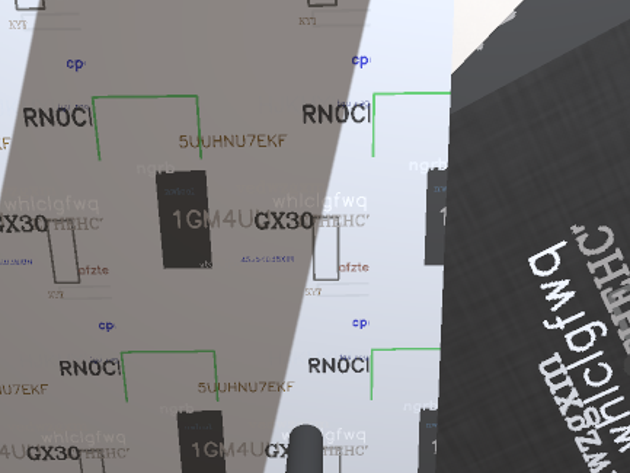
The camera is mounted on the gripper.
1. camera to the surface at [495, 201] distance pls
Somewhere near 22.3 centimeters.
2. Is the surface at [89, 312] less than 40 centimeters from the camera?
yes
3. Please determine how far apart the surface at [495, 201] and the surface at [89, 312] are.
Around 14.6 centimeters.
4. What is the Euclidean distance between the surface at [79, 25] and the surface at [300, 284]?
Best guess: 10.9 centimeters.
